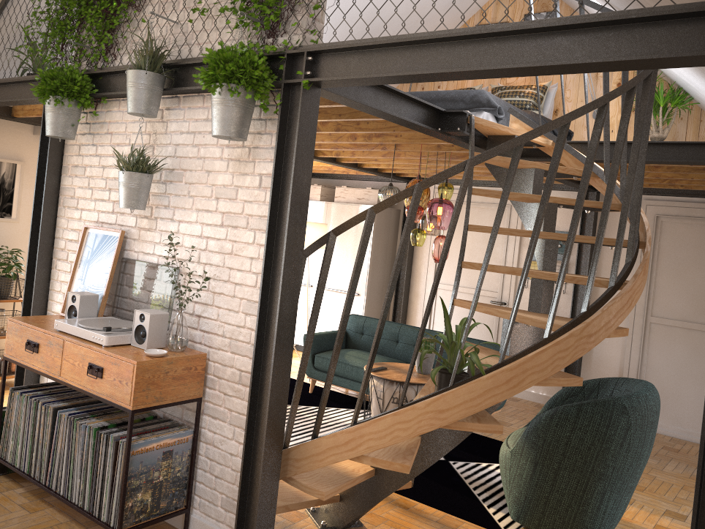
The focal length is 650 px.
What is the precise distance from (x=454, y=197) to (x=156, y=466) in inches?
213

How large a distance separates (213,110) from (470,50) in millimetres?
1276

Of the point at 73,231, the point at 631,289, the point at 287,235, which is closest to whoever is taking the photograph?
the point at 287,235

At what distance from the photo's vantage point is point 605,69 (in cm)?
227

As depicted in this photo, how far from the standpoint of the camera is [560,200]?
3.99m

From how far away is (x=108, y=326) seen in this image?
3495 mm

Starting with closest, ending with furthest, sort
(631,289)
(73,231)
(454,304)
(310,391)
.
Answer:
(631,289) < (454,304) < (73,231) < (310,391)

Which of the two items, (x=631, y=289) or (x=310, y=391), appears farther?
(x=310, y=391)

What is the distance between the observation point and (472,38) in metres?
2.52

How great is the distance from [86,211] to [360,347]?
11.3 ft

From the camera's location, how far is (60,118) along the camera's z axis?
13.1 feet

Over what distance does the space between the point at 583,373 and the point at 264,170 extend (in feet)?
16.3

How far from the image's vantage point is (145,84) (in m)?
3.48

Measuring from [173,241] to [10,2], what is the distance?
9.32 feet

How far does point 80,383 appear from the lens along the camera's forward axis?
11.0 feet

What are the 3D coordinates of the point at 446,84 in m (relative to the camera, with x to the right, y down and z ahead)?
(1.17, -2.23, 7.93)

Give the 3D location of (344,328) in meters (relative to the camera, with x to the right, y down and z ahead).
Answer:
(-0.04, 0.31, 3.16)

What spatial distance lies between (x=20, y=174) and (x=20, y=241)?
2.09ft

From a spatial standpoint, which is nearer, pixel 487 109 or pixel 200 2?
pixel 200 2

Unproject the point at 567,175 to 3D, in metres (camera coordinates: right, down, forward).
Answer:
(1.47, -0.60, 4.40)

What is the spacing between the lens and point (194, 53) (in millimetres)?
3569

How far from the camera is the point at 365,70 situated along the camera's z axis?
2837 millimetres

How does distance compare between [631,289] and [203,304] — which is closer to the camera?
[631,289]
